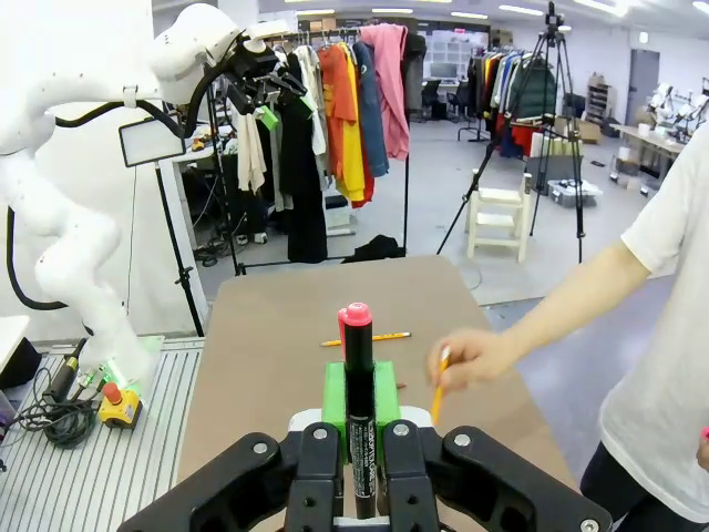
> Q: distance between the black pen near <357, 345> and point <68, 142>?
approx. 1.844 metres
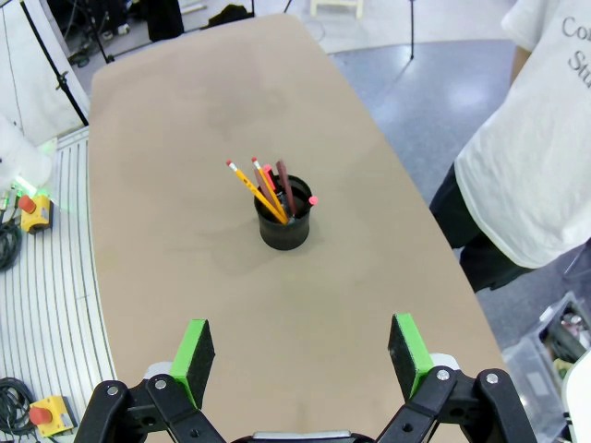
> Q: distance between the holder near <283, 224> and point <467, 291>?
approx. 0.330 metres
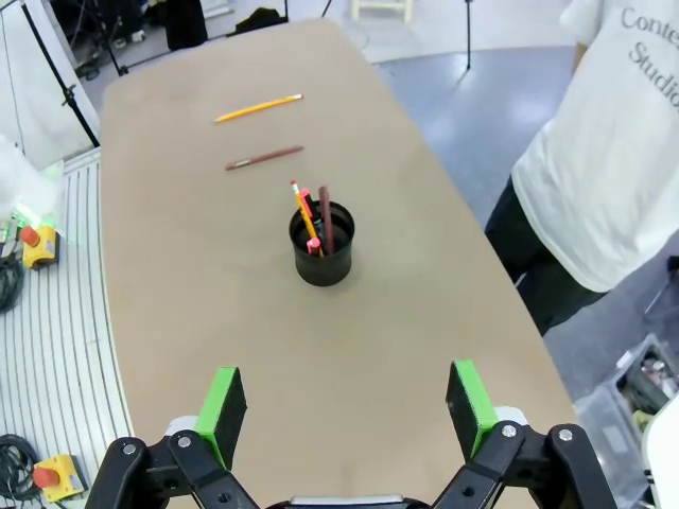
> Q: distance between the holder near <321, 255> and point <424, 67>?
approx. 2.149 metres
